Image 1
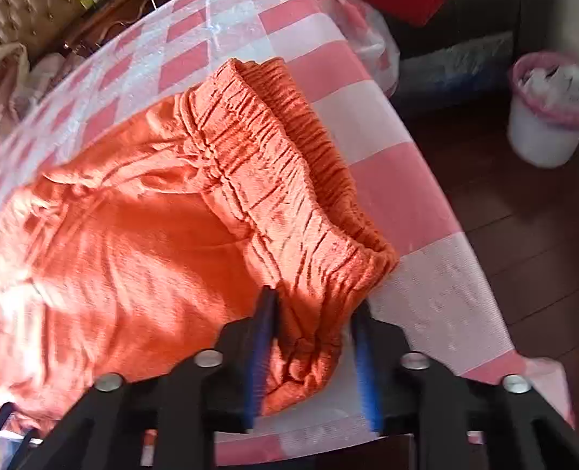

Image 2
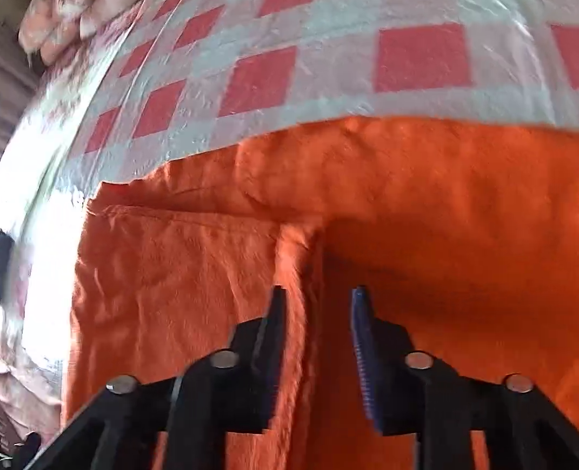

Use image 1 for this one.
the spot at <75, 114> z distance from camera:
35.2 centimeters
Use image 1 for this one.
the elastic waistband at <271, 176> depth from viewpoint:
13.4 centimeters
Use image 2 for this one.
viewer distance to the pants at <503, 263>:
10.5 centimeters
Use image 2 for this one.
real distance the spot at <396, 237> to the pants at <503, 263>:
4.5 centimeters
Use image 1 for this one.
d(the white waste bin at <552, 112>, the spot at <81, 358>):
79.3 centimeters
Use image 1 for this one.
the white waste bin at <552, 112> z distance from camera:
48.6 centimeters
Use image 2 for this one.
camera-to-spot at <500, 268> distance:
10.6 centimeters
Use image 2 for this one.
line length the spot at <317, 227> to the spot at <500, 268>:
7.7 centimeters
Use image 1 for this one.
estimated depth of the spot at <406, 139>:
15.5 centimeters
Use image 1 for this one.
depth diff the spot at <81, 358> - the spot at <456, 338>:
4.7 centimeters
